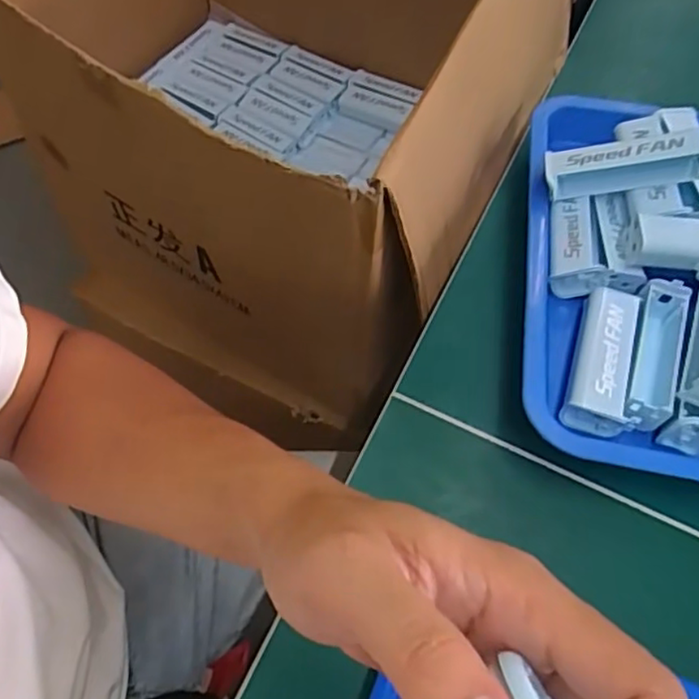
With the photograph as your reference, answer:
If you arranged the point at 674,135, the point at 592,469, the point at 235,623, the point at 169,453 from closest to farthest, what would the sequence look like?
1. the point at 169,453
2. the point at 592,469
3. the point at 674,135
4. the point at 235,623

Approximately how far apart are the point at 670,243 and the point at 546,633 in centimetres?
36.4

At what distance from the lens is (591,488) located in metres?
0.43

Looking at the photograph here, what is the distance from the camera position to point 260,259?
1.820ft

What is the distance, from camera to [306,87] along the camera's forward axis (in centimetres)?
80.7

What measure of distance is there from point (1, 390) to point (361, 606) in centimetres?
21.4

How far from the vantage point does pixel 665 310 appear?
0.47 m

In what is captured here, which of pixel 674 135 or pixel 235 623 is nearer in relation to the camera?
pixel 674 135

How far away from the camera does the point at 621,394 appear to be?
1.393ft

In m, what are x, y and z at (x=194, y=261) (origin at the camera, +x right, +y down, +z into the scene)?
(-0.157, -0.088, 0.620)

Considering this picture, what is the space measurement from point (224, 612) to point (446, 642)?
0.44 metres

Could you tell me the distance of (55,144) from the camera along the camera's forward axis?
23.51 inches

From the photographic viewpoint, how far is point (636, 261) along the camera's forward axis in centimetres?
47.2

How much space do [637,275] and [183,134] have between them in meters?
0.33

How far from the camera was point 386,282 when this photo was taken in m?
0.53

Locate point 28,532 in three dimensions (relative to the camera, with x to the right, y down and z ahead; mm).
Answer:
(-199, 113, 373)

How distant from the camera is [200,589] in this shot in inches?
20.68

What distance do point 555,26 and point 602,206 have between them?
7.83 inches

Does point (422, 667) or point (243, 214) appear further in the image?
point (243, 214)

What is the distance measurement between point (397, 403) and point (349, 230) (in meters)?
0.12

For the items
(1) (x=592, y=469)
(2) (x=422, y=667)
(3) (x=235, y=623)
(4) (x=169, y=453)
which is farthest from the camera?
(3) (x=235, y=623)

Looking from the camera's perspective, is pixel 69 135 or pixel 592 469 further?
pixel 69 135

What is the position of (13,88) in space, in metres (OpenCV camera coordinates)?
(-0.322, -0.250, 0.572)
